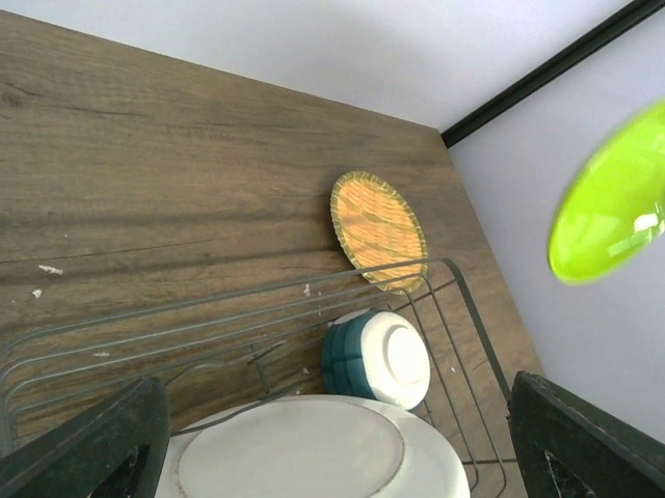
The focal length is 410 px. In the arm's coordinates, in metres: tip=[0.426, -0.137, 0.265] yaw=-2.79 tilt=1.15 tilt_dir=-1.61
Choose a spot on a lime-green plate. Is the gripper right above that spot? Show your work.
Lime-green plate: pixel (610, 215)
Going straight down, the gripper lands at: (83, 469)
Offset right in the image ≈ 0.249 m
Offset up in the image ≈ 0.164 m
Image right, in the arm's axes = (cos(yaw), sin(yaw)) = (cos(-2.79), sin(-2.79)) = (-0.939, -0.344)
Image up, in the arm's axes = (-sin(yaw), cos(yaw)) = (0.344, -0.939)
Move = offset right × image right + offset up × image up = 0.249 × (-0.939, -0.344) + 0.164 × (0.344, -0.939) = (-0.177, -0.240) m
Target = tip + move = (0.426, -0.137) + (-0.177, -0.240) = (0.249, -0.377) m
Length of the move = √((-0.177)² + (-0.240)²) = 0.298 m
Lined up (within 0.02 m)? 0.298 ≥ 0.02, so no
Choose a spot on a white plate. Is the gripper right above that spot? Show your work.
White plate: pixel (340, 446)
Going straight down, the gripper lands at: (83, 469)
Offset right in the image ≈ 0.106 m
Offset up in the image ≈ 0.010 m
Image right, in the arm's axes = (cos(yaw), sin(yaw)) = (cos(-2.79), sin(-2.79)) = (-0.939, -0.344)
Image up, in the arm's axes = (-sin(yaw), cos(yaw)) = (0.344, -0.939)
Move = offset right × image right + offset up × image up = 0.106 × (-0.939, -0.344) + 0.010 × (0.344, -0.939) = (-0.096, -0.046) m
Target = tip + move = (0.426, -0.137) + (-0.096, -0.046) = (0.330, -0.183) m
Length of the move = √((-0.096)² + (-0.046)²) = 0.106 m
Lined up (within 0.02 m)? 0.106 ≥ 0.02, so no
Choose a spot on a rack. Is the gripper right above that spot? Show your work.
Rack: pixel (224, 350)
Going straight down, the gripper lands at: (83, 469)
Offset right in the image ≈ 0.082 m
Offset up in the image ≈ 0.096 m
Image right, in the arm's axes = (cos(yaw), sin(yaw)) = (cos(-2.79), sin(-2.79)) = (-0.939, -0.344)
Image up, in the arm's axes = (-sin(yaw), cos(yaw)) = (0.344, -0.939)
Move = offset right × image right + offset up × image up = 0.082 × (-0.939, -0.344) + 0.096 × (0.344, -0.939) = (-0.044, -0.118) m
Target = tip + move = (0.426, -0.137) + (-0.044, -0.118) = (0.382, -0.255) m
Length of the move = √((-0.044)² + (-0.118)²) = 0.126 m
Lined up (within 0.02 m)? 0.126 ≥ 0.02, so no
